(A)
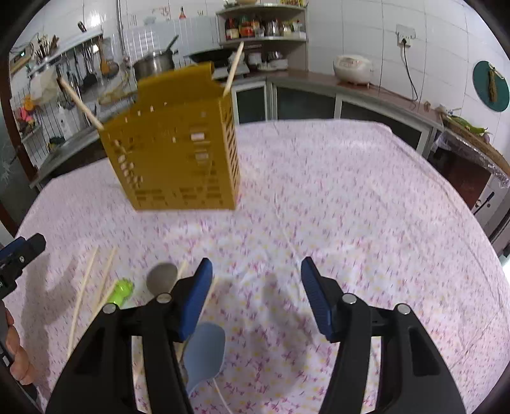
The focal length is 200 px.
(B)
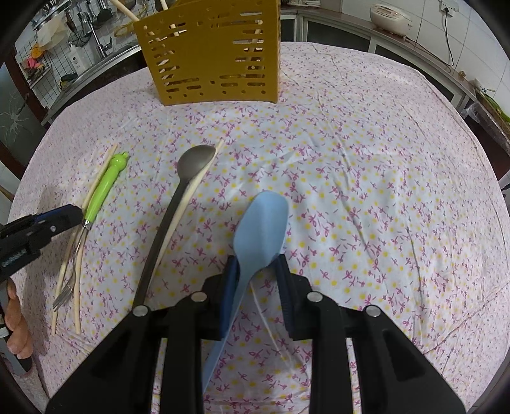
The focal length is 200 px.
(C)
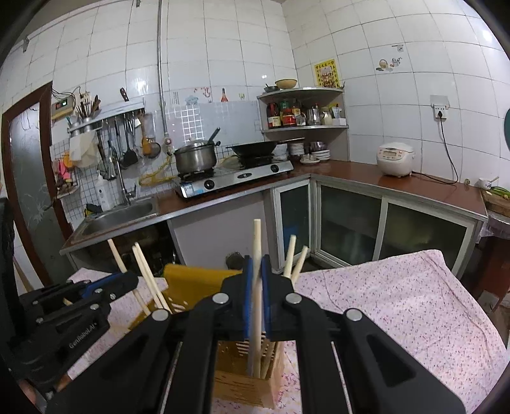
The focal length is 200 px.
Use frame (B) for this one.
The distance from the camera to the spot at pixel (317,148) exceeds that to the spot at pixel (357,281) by 5.0 cm.
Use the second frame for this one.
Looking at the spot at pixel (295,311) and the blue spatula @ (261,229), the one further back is the blue spatula @ (261,229).
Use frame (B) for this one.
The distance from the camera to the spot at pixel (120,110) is 22.6 cm.
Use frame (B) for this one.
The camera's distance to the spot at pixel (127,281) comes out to 12.2 cm.
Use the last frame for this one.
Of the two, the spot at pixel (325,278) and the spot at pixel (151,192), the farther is the spot at pixel (151,192).
